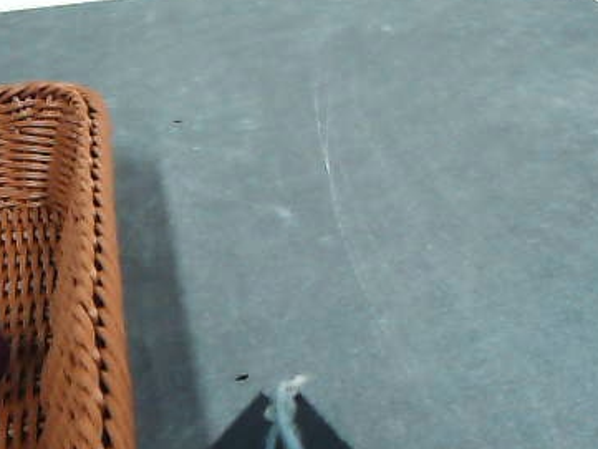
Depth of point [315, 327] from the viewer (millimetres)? Approximately 320 millimetres.
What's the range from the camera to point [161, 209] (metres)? The camera is 0.400 metres from point [161, 209].
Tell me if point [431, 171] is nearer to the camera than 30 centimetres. no
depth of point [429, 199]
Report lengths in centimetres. Point [429, 199] sits about 40.2 centimetres away.
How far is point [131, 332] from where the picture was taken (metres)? About 0.319 metres.
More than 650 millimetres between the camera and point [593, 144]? no
